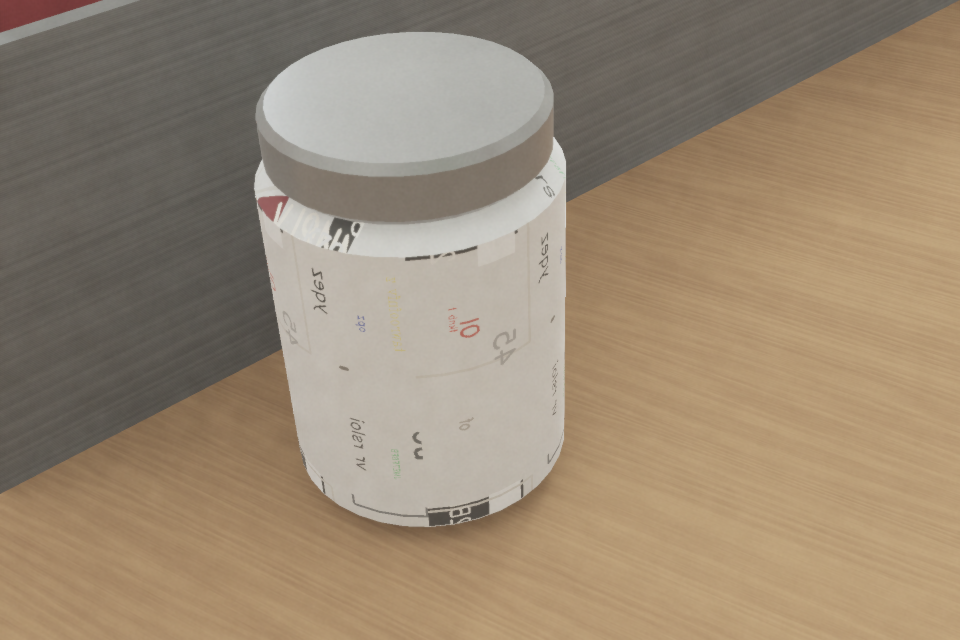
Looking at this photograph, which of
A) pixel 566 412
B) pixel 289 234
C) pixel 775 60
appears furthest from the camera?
pixel 775 60

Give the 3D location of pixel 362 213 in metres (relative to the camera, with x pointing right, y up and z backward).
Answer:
(-0.025, 0.022, -0.255)

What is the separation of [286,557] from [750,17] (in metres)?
0.28

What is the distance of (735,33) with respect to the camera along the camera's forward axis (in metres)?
0.46

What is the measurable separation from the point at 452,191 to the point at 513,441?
75 mm

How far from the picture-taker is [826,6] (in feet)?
1.61

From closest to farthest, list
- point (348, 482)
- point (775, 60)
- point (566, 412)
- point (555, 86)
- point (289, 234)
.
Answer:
point (289, 234), point (348, 482), point (566, 412), point (555, 86), point (775, 60)

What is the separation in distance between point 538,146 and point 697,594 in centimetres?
11.6

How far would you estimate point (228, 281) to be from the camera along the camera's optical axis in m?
0.35

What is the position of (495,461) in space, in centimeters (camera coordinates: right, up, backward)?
(0.4, -3.5, -30.0)

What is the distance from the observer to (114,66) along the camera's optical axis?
0.30 m

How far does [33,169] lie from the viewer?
0.29 metres

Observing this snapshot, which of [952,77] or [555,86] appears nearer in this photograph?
[555,86]

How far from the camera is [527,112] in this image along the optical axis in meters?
0.26

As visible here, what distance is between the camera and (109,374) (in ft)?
1.11

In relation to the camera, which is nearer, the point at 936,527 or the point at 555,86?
the point at 936,527

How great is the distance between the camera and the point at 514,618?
0.29 metres

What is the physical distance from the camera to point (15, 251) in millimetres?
301

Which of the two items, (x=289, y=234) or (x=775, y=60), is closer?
(x=289, y=234)

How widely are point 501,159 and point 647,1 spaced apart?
0.611ft

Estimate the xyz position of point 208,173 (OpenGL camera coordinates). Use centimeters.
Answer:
(-7.3, 4.0, -32.9)

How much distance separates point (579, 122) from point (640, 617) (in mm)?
192

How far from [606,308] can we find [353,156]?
15.4 centimetres
